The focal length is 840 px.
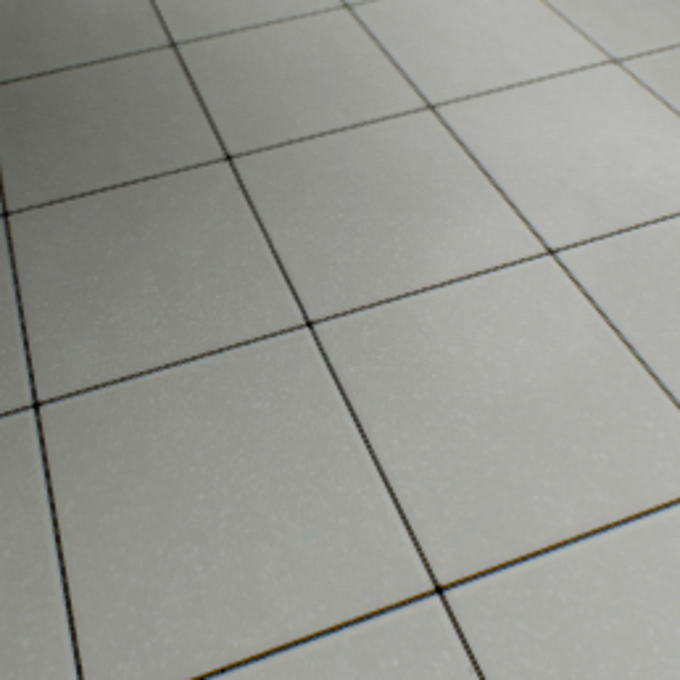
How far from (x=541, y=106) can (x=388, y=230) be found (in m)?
0.56

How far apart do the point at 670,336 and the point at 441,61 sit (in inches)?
35.6

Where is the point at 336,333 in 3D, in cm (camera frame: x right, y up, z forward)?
(-1, 2, 155)

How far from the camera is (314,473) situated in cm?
139

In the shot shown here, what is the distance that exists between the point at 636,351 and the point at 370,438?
0.50 metres

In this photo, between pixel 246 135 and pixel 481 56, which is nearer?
pixel 246 135

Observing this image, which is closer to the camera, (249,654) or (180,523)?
(249,654)

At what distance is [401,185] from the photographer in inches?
70.7

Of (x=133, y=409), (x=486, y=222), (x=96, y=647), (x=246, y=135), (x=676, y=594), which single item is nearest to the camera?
(x=96, y=647)

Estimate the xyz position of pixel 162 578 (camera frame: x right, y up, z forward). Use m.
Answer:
(-0.26, -0.33, 1.28)

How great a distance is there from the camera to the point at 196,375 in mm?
1489

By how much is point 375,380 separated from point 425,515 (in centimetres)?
24

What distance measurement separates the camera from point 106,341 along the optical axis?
5.00 ft

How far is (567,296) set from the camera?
1.63 meters

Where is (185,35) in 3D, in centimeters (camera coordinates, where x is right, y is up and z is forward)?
(-42, 82, 214)

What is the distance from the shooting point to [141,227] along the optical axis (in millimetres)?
1700

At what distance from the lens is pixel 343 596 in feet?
4.20

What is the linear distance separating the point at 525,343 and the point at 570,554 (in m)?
0.37

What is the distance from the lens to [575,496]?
4.55 ft

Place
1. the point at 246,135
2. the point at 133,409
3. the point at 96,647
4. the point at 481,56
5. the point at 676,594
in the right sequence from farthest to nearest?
the point at 481,56 → the point at 246,135 → the point at 133,409 → the point at 676,594 → the point at 96,647

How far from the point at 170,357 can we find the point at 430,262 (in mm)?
535

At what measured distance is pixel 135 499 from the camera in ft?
4.42

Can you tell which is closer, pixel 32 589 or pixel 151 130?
pixel 32 589
